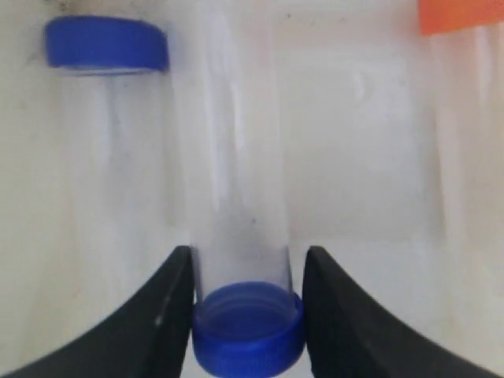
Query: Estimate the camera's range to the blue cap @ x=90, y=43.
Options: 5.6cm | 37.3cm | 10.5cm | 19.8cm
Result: 10.5cm
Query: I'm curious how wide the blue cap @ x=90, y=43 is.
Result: 1.5cm.
